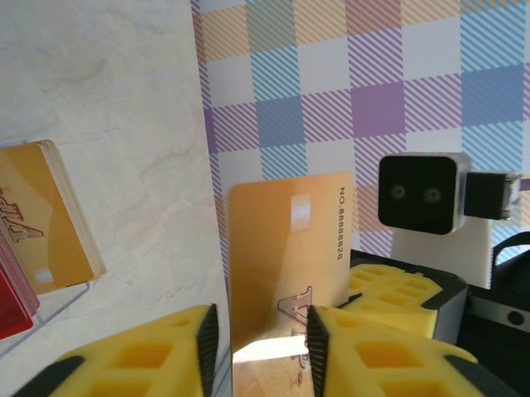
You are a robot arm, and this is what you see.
Query: Which horizontal direction in the camera image points from the tan-yellow credit card near (x=39, y=214) toward the tan credit card near (x=290, y=231): right or left?
Result: right
Query: Copying the photo's arrangement of the tan-yellow credit card near (x=39, y=214) and the tan credit card near (x=290, y=231) onto a shelf, which side would the tan-yellow credit card near (x=39, y=214) occupy, right or left?
Result: left
